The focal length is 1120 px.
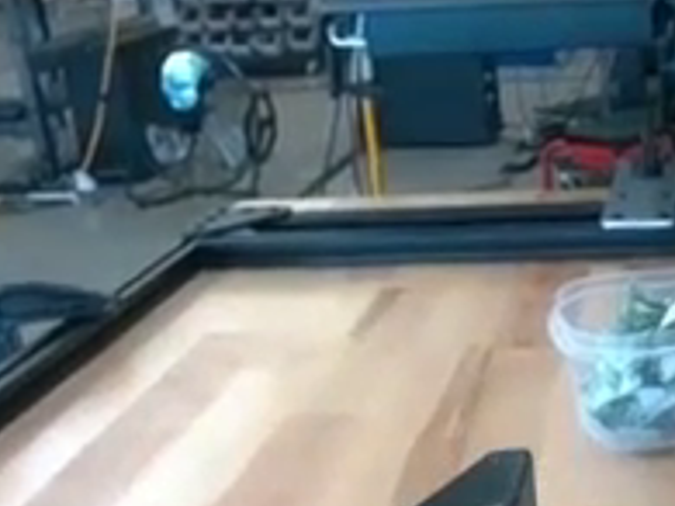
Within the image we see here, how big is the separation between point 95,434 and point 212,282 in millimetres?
176

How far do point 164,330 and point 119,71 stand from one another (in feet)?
9.625

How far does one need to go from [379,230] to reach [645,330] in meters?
0.293

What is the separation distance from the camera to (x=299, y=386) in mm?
572

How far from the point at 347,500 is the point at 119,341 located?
227mm

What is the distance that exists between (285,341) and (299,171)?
275.3cm

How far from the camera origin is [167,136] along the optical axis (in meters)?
3.578

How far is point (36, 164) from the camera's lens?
3689mm

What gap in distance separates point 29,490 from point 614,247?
353mm

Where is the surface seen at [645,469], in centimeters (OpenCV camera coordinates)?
(12.7, 9.1, 45.3)

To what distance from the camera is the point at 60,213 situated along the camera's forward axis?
3.404 meters

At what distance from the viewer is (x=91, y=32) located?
3501mm

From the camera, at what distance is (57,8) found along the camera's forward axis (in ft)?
12.515

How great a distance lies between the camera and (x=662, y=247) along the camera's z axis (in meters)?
0.672

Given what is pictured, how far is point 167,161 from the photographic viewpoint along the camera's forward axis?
11.706 feet

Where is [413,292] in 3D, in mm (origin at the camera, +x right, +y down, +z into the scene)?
(46, 23, 661)

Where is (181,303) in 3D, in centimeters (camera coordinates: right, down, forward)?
(-8.4, 3.0, 69.3)

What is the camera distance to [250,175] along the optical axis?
3.463 metres
